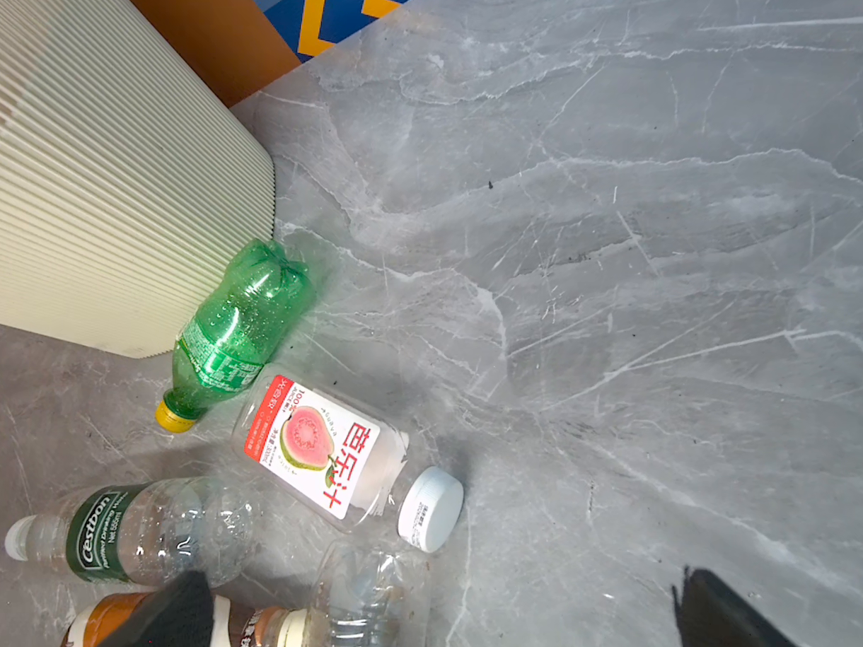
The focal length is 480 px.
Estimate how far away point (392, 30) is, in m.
0.472
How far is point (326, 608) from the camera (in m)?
0.247
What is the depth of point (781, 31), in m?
0.302
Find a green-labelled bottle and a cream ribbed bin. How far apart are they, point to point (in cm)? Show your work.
Green-labelled bottle: at (240, 325), depth: about 34.2 cm
Cream ribbed bin: at (22, 175), depth: about 26.6 cm
Difference in the image plane: about 11.9 cm
Depth difference = 34.2 - 26.6 = 7.6 cm
Distance = sqrt(difference in the image plane^2 + depth difference^2) = sqrt(11.9^2 + 7.6^2) = 14.1 cm
